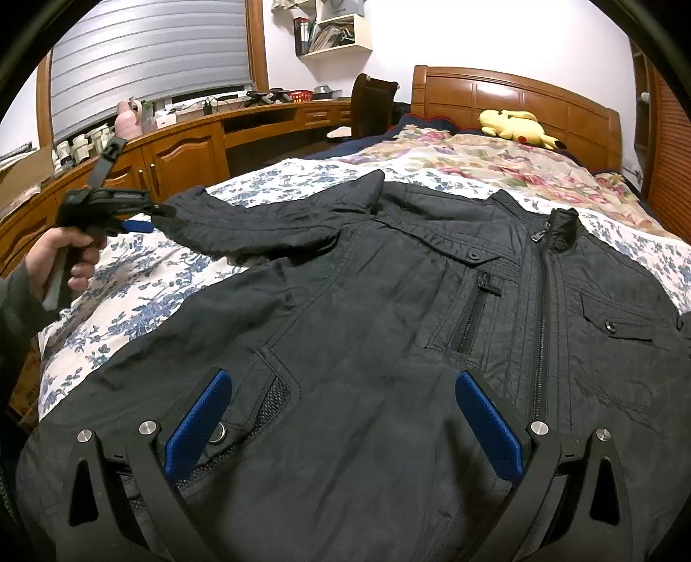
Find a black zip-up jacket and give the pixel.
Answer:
[389,303]

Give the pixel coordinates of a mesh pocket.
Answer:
(268,402)

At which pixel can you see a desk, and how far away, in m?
[182,147], 0.902 m

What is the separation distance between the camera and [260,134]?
121.8 centimetres

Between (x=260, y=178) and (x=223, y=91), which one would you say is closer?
(x=260, y=178)

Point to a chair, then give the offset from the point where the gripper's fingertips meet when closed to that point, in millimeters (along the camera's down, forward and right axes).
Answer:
[372,104], offset (-1028, 1052, 142)

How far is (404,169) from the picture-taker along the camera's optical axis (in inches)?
28.10

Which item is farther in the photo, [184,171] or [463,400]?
[184,171]

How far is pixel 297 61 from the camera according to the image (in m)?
1.517

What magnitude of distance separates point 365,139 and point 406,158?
0.412 m

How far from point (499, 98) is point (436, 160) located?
1042mm

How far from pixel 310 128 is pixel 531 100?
4.730ft

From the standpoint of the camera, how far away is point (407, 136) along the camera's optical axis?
125.2cm

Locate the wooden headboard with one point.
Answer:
[518, 95]

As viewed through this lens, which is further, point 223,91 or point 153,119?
point 223,91

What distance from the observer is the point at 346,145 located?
1064mm

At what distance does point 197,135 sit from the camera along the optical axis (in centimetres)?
93.9

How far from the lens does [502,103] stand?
1171 millimetres

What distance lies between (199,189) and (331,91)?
6.411 feet

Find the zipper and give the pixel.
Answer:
(544, 294)

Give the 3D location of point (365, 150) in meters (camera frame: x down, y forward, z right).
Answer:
(-0.576, 0.994, 0.082)

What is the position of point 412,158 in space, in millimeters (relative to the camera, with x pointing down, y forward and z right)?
(-471, 853, 236)

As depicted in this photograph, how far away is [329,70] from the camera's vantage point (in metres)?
1.722
